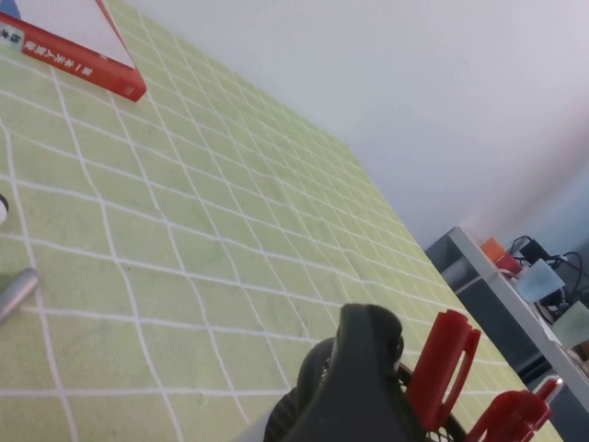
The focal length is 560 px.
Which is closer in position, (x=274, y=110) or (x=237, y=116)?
(x=237, y=116)

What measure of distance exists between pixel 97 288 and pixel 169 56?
1.268 feet

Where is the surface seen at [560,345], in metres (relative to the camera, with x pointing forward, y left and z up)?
(1.106, -0.535, -0.230)

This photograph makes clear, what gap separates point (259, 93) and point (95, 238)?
0.504 meters

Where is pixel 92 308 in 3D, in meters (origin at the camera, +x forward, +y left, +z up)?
(0.252, 0.088, -0.036)

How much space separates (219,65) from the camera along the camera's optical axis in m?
0.702

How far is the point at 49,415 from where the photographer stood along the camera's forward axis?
7.89 inches

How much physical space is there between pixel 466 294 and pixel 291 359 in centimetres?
103.4

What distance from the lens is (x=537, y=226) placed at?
1495 mm

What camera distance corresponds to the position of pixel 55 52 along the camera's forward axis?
0.383m

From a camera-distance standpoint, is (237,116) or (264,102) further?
(264,102)

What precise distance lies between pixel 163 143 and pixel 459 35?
61.4cm

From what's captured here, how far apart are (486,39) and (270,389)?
78.3 cm

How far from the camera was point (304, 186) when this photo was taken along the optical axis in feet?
1.987

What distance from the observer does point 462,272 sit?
1.295 m

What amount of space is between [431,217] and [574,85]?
378 millimetres

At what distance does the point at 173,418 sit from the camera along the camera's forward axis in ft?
0.790

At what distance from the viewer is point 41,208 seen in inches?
10.83

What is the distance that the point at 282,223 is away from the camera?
0.488m

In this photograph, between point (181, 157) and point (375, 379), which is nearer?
point (375, 379)

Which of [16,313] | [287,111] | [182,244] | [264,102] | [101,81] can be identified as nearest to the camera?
[16,313]

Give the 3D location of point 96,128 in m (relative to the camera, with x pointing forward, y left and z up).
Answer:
(0.370, 0.127, 0.066)

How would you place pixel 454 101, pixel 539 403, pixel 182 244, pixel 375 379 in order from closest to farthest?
pixel 375 379, pixel 539 403, pixel 182 244, pixel 454 101
